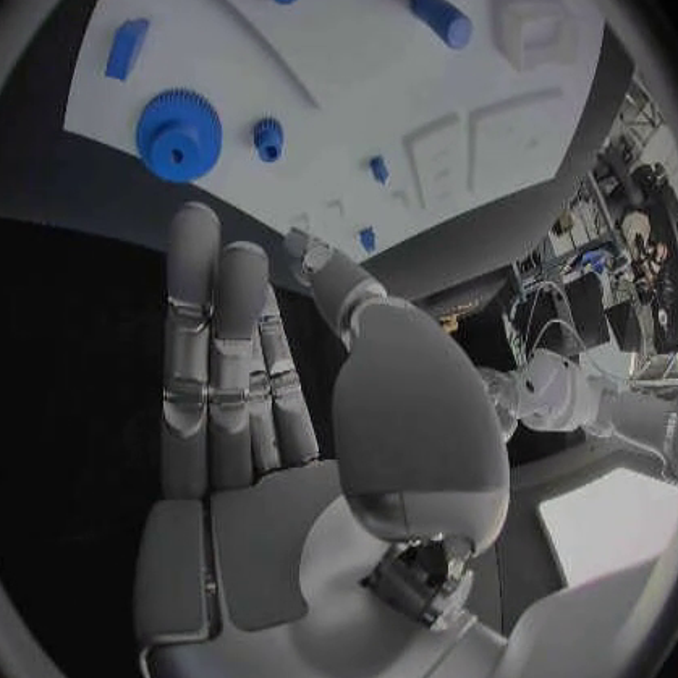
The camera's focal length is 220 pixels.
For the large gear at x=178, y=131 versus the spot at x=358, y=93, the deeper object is the spot at x=358, y=93.
